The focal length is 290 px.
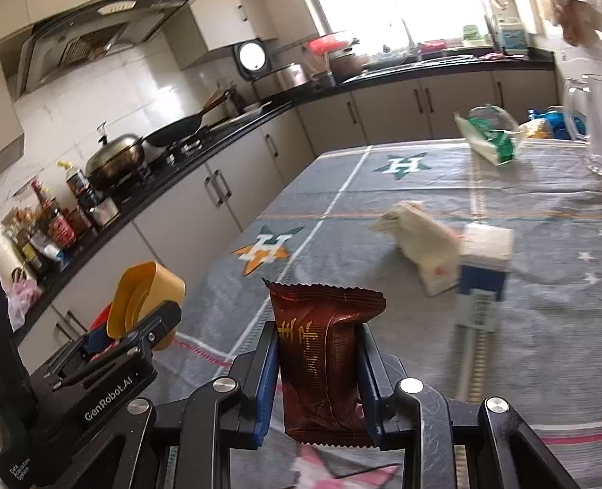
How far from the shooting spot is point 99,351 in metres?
0.183

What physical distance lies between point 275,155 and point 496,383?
1438 mm

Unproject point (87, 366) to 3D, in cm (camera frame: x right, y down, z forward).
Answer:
(-12.6, 6.9, 12.3)

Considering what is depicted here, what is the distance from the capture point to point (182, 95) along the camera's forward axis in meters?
1.516

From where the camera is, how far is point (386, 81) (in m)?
1.241

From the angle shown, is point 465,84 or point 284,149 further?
point 284,149

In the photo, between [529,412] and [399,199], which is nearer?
[529,412]

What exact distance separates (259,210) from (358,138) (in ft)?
2.255

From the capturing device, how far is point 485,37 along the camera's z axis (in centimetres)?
114.1

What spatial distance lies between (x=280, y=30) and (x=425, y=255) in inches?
86.52

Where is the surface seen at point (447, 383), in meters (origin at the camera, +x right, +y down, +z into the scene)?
(0.103, 0.097, 0.168)

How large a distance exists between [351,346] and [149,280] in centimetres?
17.9

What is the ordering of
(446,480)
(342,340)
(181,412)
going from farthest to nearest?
(342,340), (181,412), (446,480)

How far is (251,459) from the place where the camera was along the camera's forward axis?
0.554ft

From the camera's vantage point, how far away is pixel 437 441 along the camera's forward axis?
0.052 meters

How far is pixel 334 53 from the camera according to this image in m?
1.530

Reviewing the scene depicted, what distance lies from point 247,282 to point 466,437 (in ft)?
1.032

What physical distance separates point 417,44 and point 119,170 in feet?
5.919

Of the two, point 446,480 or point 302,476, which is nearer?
point 446,480

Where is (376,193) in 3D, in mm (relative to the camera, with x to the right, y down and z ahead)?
(112, -77, 420)

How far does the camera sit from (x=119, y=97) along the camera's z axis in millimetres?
1180

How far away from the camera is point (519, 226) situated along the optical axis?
25.3cm

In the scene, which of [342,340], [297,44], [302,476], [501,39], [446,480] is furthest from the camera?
[297,44]
